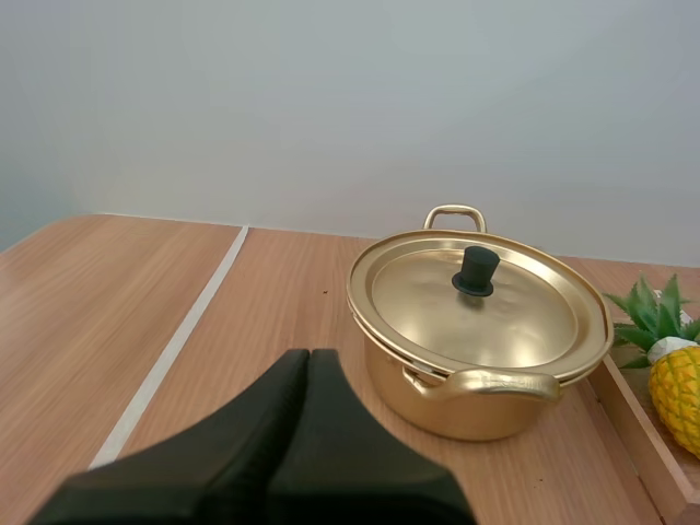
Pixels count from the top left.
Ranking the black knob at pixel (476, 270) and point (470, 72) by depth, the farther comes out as point (470, 72).
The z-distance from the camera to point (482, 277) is 27.1 centimeters.
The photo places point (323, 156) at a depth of 45.2 centimeters.
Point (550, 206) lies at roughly 46.5 centimeters from the camera.
